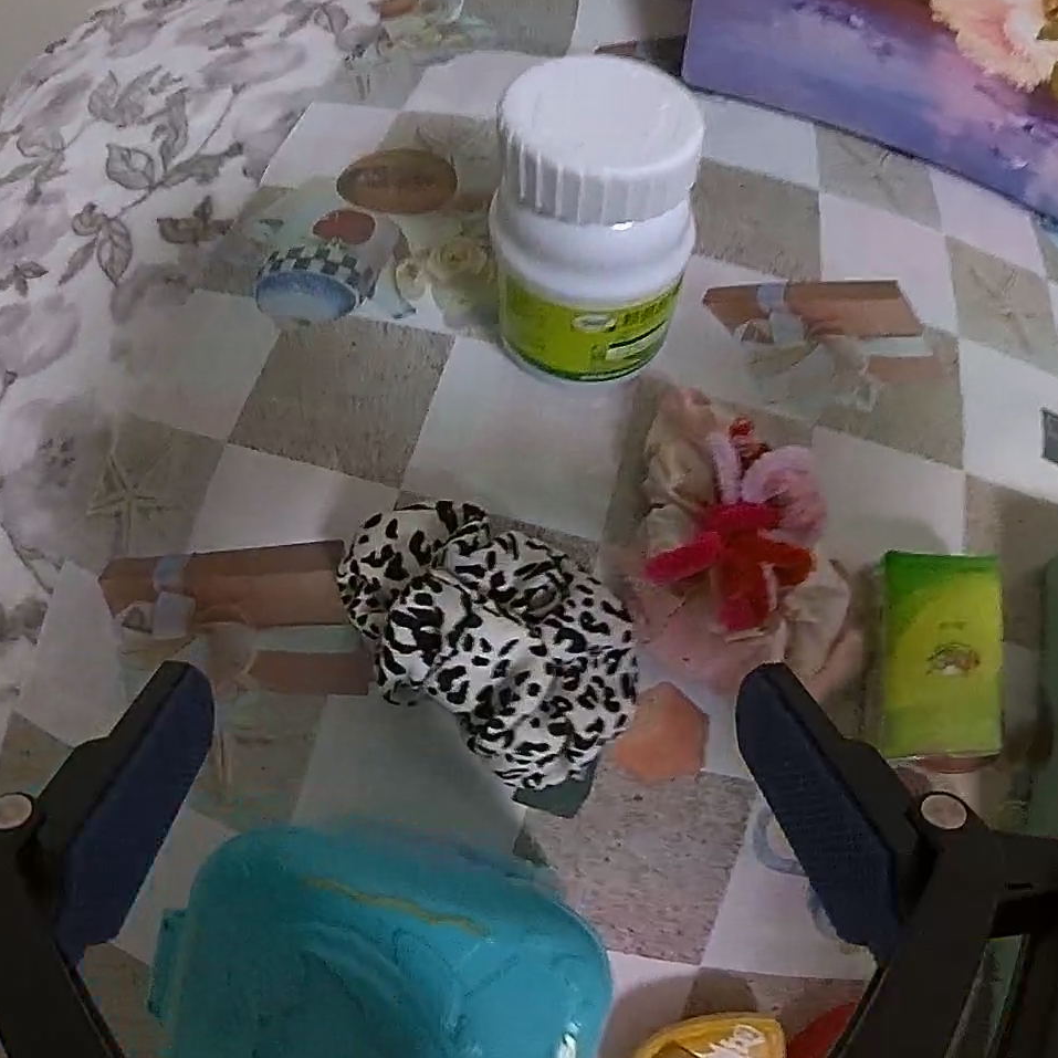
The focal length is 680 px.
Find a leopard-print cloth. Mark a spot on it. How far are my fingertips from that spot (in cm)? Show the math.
Where the fingertips would meet: pixel (469, 659), depth ~ 13.1 cm
Leopard-print cloth: pixel (488, 622), depth ~ 16.6 cm
Forward = object depth - fingertip depth = 16.6 - 13.1 = 3.5 cm
Right of the fingertips ~ 0.5 cm
Down from the fingertips ~ 0.0 cm
Distance = sqrt(forward**2 + right**2 + down**2) = sqrt(3.5**2 + 0.5**2 + 0.0**2) = 3.5 cm
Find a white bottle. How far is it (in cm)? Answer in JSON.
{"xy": [598, 138], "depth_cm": 13.9}
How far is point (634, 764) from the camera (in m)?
0.18
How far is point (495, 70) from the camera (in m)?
0.30
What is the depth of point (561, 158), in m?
0.14
